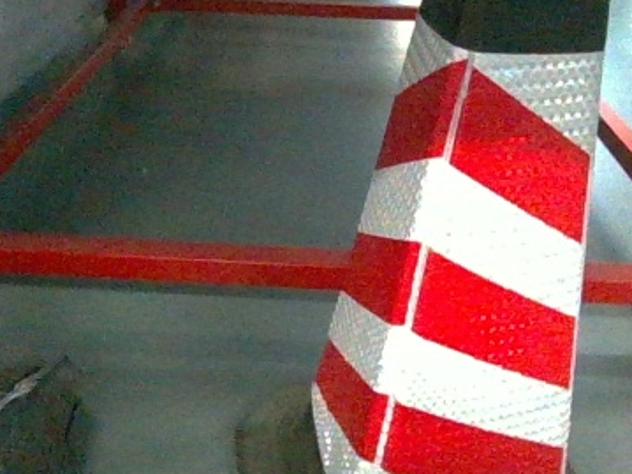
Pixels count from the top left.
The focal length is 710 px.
> quick q: the surface at (437, 303) under 1.1 m from the cam? (yes/no)
yes
> From this vantage point, how far off is the surface at (497, 11)?
0.44 m
> For this image, determine the depth of the surface at (419, 32).
0.51 m
> How much distance lies between the surface at (548, 94) and the surface at (437, 303), point to point?
0.16 m
> Of the surface at (539, 344) and the surface at (483, 6), which one is farther from the camera?
the surface at (539, 344)
> I'd like the distance from the camera to the surface at (548, 94).
0.47 m
> How far do you reckon the surface at (490, 321) is from the surface at (419, 32)?
0.21 m
> What is the depth value of the surface at (490, 321)?
0.52 m
